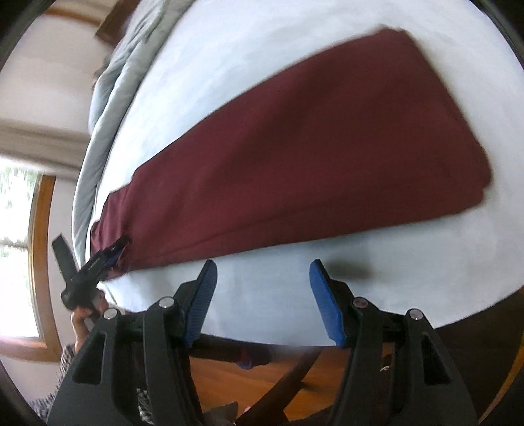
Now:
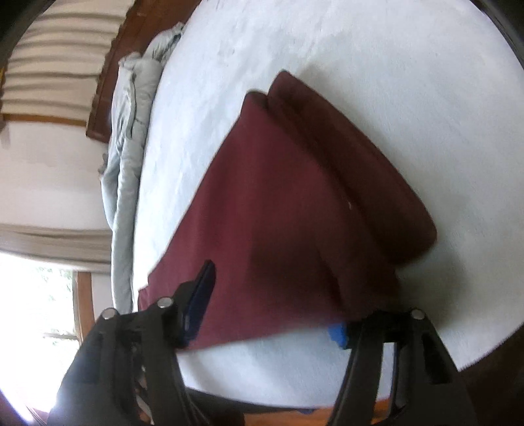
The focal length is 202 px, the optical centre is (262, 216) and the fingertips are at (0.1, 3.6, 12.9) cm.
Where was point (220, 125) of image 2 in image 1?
[302, 42]
